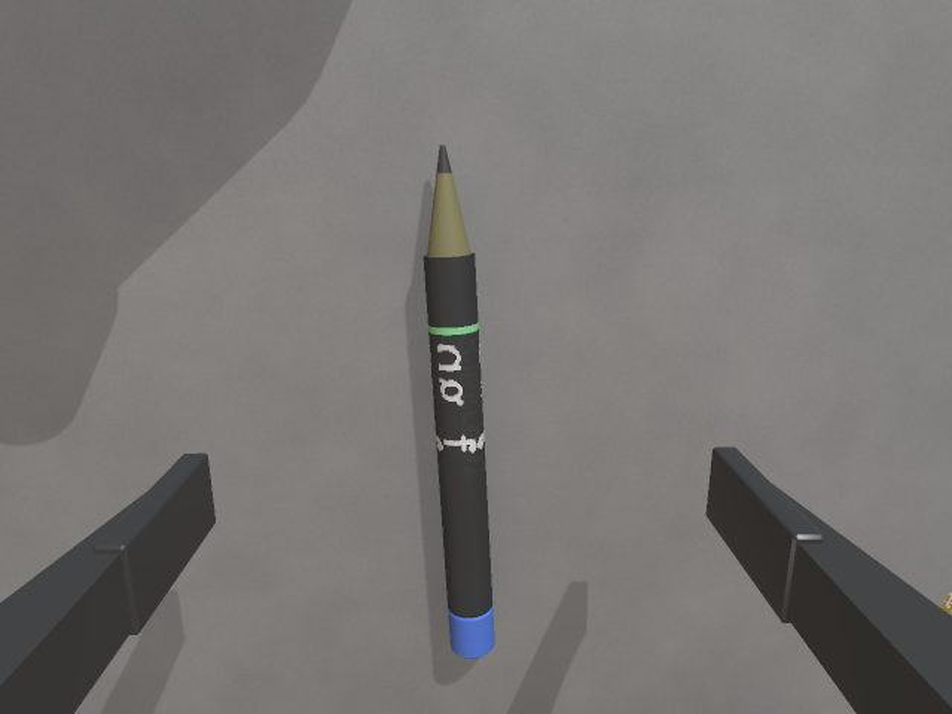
Give the lateral move that would center the gripper on point column 414, row 142. I need it in metres. Format: JSON Use signs: + is right. -> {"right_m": -0.01}
How far from the camera would you say the marker is (metres)? Format: JSON -> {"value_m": 0.17}
Could you work out how far sideways the hand has to go to line up with point column 762, row 375 (metres)? Format: JSON Count right as positive. -> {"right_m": 0.08}
Q: Based on the wrist camera image, which vertical direction must the end effector shift to point directly at point column 762, row 375? Format: JSON -> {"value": "up"}
Lateral offset, tool tip to point column 787, row 460 (metres)? Format: JSON Positive means right. -> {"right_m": 0.09}
Does the robot need to move its hand up or down, as its camera sees things, to point at point column 414, row 142? Format: JSON -> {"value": "up"}
Give me the depth of point column 762, row 375. I need it in metres. Format: JSON -> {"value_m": 0.18}
